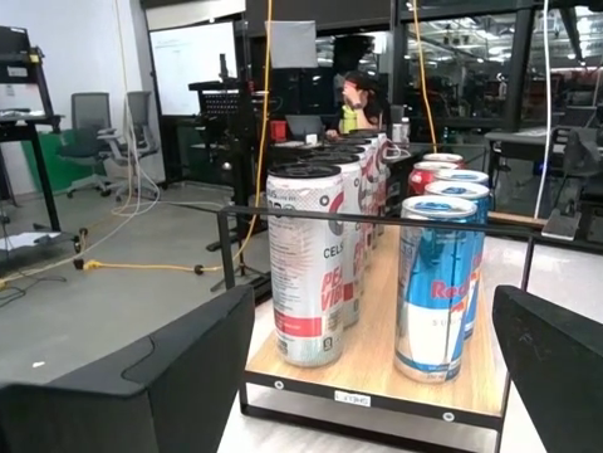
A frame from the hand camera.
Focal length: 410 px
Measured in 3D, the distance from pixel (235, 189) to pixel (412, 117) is 1.41 meters.
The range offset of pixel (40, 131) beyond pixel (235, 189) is 0.94 meters.
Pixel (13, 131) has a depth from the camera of 2.71 meters.
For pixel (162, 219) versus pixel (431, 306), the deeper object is pixel (162, 219).
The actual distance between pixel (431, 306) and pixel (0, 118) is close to 3.06 meters.
